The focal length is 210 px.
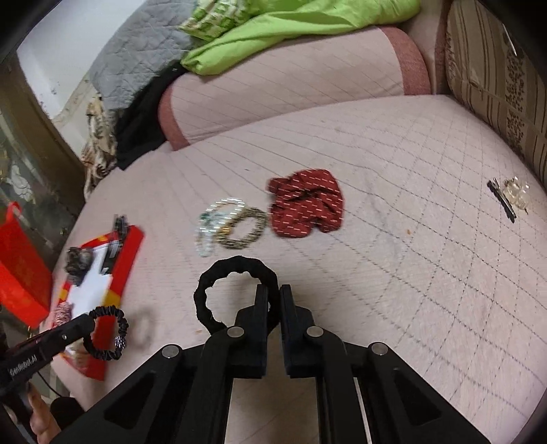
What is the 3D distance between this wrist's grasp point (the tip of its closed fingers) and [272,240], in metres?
0.100

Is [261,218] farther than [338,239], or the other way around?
[261,218]

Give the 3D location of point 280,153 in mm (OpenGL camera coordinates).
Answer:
(17, 132, -319)

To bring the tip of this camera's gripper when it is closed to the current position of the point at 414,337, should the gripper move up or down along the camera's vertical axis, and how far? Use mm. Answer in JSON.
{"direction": "down", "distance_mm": 40}

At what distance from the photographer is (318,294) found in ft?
0.565

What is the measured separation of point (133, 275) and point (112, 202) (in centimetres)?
38.8

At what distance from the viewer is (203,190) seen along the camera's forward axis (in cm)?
33.2

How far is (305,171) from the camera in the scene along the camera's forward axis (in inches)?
8.87

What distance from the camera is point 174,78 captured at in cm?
49.3

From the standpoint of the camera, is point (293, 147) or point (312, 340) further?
point (293, 147)

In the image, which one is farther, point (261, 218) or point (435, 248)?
point (261, 218)

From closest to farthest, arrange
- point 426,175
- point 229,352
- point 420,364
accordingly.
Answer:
point 229,352 → point 420,364 → point 426,175

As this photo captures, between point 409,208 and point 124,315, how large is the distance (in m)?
0.379

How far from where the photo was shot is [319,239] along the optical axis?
0.205 meters

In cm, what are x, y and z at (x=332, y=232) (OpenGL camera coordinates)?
(6.3, 0.3, -20.4)

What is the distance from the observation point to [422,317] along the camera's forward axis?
4.86 inches

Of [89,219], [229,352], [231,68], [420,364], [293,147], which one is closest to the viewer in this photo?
[229,352]

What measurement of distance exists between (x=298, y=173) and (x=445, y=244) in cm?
17.4

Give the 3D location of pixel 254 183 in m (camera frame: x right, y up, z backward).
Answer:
(-0.022, 0.074, -0.294)

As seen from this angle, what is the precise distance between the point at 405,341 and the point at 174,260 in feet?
0.892

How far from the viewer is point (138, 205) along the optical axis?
407 millimetres

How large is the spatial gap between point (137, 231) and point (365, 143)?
15.34 inches

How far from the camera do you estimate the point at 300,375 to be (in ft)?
0.209

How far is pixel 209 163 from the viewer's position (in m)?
0.385

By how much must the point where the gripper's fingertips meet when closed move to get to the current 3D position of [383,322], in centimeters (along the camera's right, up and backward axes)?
(8.7, -3.1, -0.7)

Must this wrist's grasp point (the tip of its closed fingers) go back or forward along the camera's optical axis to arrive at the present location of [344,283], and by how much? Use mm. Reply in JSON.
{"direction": "forward", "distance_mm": 40}

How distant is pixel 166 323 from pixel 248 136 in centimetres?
37.5
